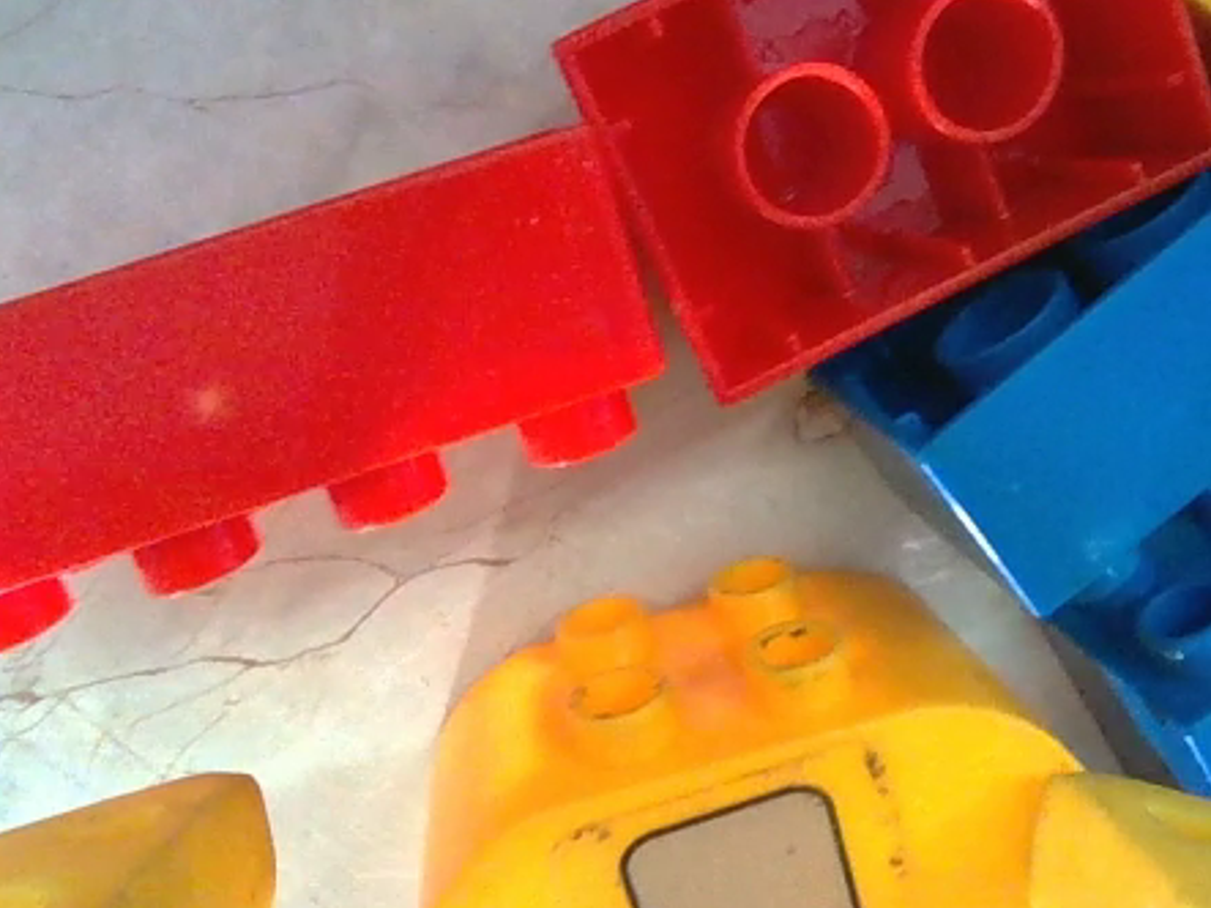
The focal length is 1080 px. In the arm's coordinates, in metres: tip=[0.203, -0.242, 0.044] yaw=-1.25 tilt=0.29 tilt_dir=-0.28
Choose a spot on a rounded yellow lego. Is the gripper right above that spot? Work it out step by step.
Rounded yellow lego: pixel (739, 832)
Going straight down, the gripper lands at: (652, 833)
Error right in the image ~ 0.007 m
Error up in the image ~ 0.002 m
Image right, in the arm's axes = (cos(yaw), sin(yaw)) = (cos(-1.25), sin(-1.25)) = (0.315, -0.949)
Image up, in the arm's axes = (-sin(yaw), cos(yaw)) = (0.949, 0.315)
Move = error right * image right + error up * image up = 0.007 * (0.315, -0.949) + 0.002 * (0.949, 0.315) = (0.004, -0.006) m
New position = tip + move = (0.203, -0.242) + (0.004, -0.006) = (0.207, -0.248) m
Distance to move = sqrt(0.004**2 + (-0.006)**2) = 0.007 m
Lined up (within 0.02 m)? 0.007 < 0.02, so yes
